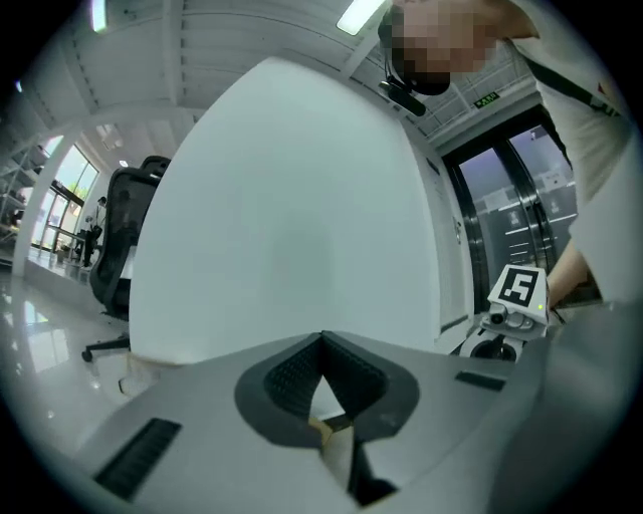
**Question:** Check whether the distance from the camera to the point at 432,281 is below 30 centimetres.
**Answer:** Nope.

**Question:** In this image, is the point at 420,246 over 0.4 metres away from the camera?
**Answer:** Yep.

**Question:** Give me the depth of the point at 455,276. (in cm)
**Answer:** 119.0

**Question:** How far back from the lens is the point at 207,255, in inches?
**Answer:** 14.2

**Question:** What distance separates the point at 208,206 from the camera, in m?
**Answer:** 0.377

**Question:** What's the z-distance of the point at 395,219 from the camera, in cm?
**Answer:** 75.2

